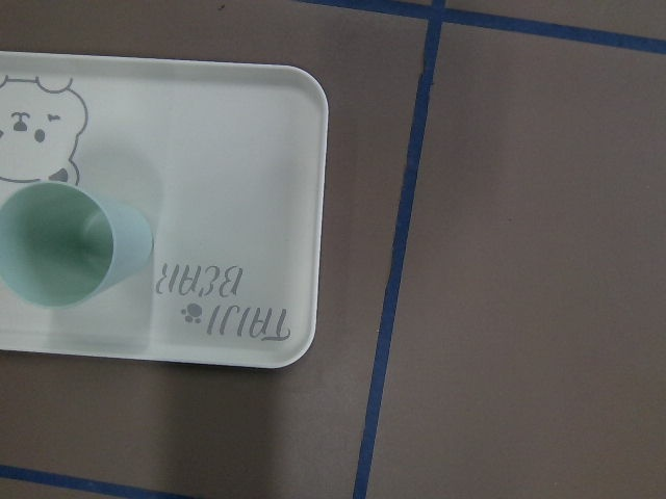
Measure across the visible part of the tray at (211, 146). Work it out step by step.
Real size: about 22.4 cm
Edges: (149, 359), (165, 60)
Apparent size = sqrt((165 - 149)^2 + (359 - 60)^2) = 299 px
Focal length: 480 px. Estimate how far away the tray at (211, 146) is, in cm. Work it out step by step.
Depth = focal length * real size / apparent size = 480 * 22.4 / 299 = 36.0 cm
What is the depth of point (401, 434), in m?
0.37
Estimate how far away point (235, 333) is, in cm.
36.8
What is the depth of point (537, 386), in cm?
36.7
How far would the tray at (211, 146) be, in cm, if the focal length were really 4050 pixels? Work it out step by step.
Depth = focal length * real size / apparent size = 4050 * 22.4 / 299 = 303.4 cm
